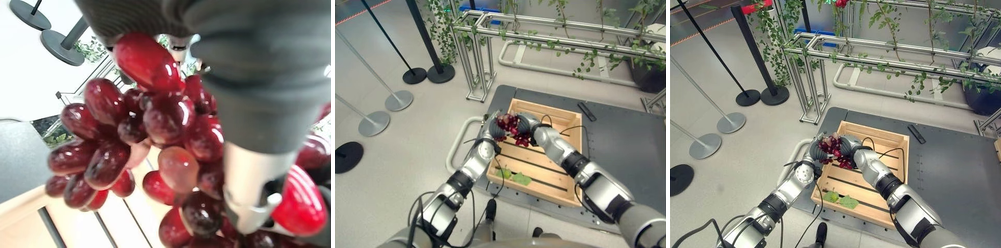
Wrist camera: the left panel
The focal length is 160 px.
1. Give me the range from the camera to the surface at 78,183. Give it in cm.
Approx. 10.3 centimetres
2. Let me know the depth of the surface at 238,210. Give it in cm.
Approx. 7.1 centimetres
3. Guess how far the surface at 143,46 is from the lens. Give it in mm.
Approx. 75 millimetres
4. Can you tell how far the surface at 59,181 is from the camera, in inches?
Approx. 4.7 inches
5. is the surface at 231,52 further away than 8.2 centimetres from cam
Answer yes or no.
No
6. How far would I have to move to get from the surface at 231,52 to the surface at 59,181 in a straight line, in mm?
Approx. 136 millimetres
